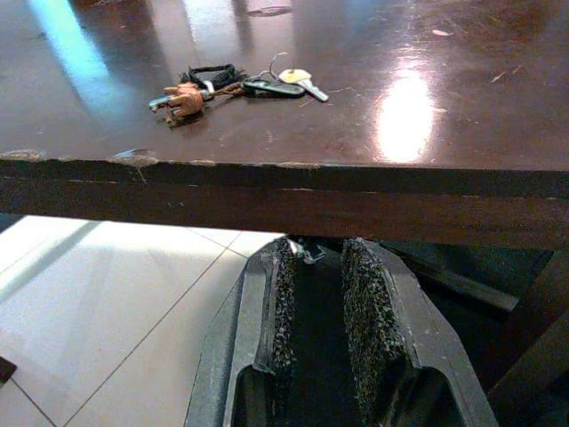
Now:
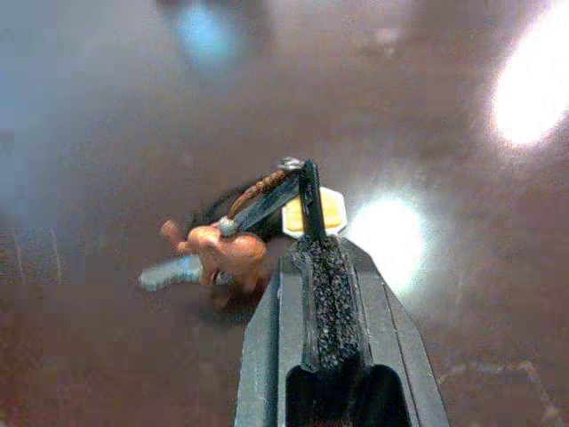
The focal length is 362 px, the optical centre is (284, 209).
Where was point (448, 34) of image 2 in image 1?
[305, 12]
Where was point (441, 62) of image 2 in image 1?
[303, 22]
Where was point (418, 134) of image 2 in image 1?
[294, 43]
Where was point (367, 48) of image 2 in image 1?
[262, 21]
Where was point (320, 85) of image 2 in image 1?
[238, 36]
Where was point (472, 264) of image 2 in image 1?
[320, 70]
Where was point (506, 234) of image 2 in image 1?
[334, 62]
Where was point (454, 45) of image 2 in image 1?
[309, 16]
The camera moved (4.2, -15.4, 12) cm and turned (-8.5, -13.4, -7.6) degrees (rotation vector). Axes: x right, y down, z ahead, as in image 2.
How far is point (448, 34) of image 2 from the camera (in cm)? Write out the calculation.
In image 1: (305, 12)
Lens distortion: small
Corrected for the turn = (305, 12) rotated by (8.5, 13.4, 7.6) degrees = (434, -67)
Parallax in y = -67 - 34 = -101 px
Pixels from centre = -67 - 209 = -276 px
Depth = (focal length · move down - pixels from centre · move ahead) / parallax = (362 · (-15.4) - (-276) · 12) / (-101) = (-5574.8 - (-3312)) / (-101) = -2262.8 / (-101) = 22.4 cm
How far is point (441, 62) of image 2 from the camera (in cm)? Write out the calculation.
In image 1: (303, 22)
Lens distortion: small
Corrected for the turn = (303, 22) rotated by (8.5, 13.4, 7.6) degrees = (430, -54)
Parallax in y = -54 - 62 = -116 px
Pixels from centre = -54 - 209 = -263 px
Depth = (focal length · move down - pixels from centre · move ahead) / parallax = (362 · (-15.4) - (-263) · 12) / (-116) = (-5574.8 - (-3156)) / (-116) = -2418.8 / (-116) = 20.9 cm
